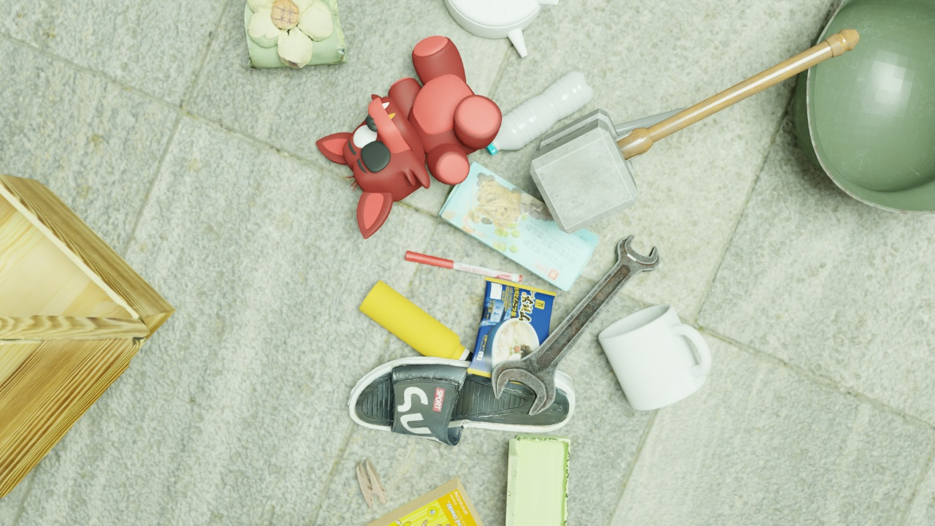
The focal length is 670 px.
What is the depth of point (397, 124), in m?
0.685
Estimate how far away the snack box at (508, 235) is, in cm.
78.0
